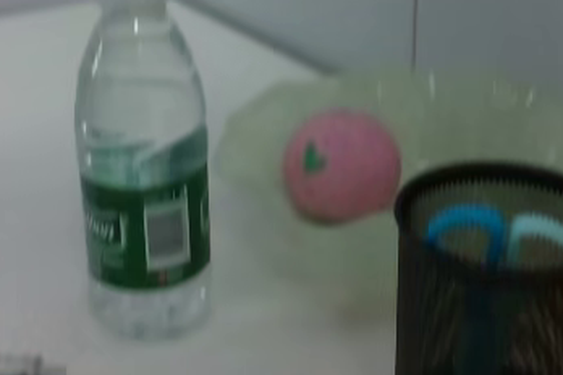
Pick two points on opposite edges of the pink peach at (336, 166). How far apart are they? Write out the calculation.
True size ≈ 6.7 cm
Edge pixels: (284, 184), (396, 147)
Apparent size = √((396 - 284)² + (184 - 147)²) = 118 px
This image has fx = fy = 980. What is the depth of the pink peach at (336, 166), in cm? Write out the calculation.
Depth = focal length × true size / apparent size = 980 × 6.7 / 118 = 55.6 cm
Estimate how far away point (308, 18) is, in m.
0.804
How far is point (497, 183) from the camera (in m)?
0.400
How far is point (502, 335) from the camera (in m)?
0.340
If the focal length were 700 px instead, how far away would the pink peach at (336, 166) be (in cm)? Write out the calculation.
Depth = focal length × true size / apparent size = 700 × 6.7 / 118 = 39.7 cm
